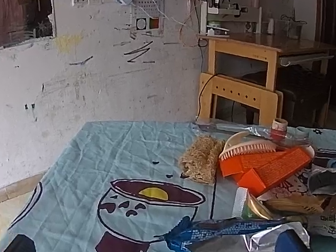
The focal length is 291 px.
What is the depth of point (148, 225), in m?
0.27
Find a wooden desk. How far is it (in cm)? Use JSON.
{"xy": [272, 69], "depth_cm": 158.4}
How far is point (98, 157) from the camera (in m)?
0.39
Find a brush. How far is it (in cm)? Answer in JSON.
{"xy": [246, 147], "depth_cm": 32.2}
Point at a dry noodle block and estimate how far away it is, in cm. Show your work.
Position in the image: (200, 158)
Endpoints: (182, 154), (217, 162)
Apparent size = √((217 - 182)² + (162 - 154)²) = 36 px
True size ≈ 4.3 cm
Depth = focal length · true size / apparent size = 291 · 4.3 / 36 = 34.8 cm
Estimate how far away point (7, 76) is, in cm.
127.0
